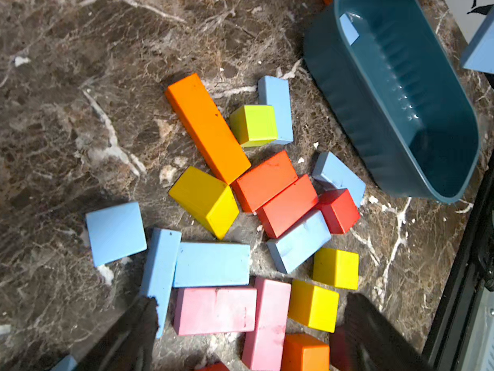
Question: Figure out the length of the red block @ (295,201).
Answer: 6.2 cm.

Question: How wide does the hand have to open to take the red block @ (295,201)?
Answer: 3.0 cm.

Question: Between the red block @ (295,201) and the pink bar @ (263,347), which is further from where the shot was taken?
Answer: The red block.

